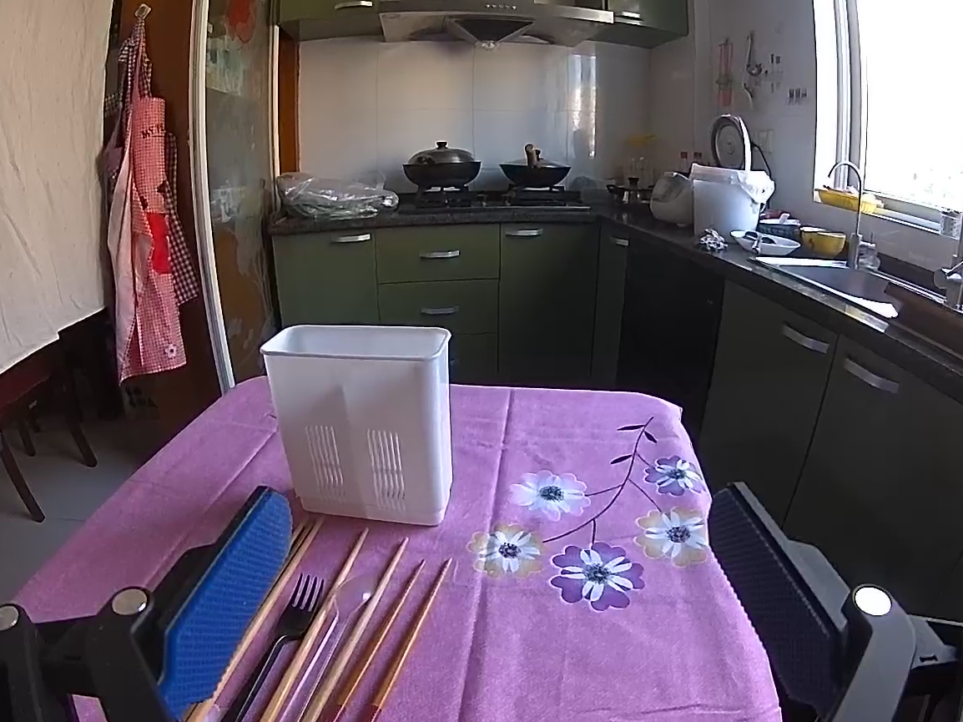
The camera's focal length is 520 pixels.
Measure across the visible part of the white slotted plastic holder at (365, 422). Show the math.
Actual size ≈ 16.5 cm
Edge pixels: (356, 325), (356, 517)
Size in pixels = 517 - 325 = 192 px
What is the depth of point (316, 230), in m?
1.81
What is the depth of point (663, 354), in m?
1.50
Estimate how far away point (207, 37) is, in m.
1.10
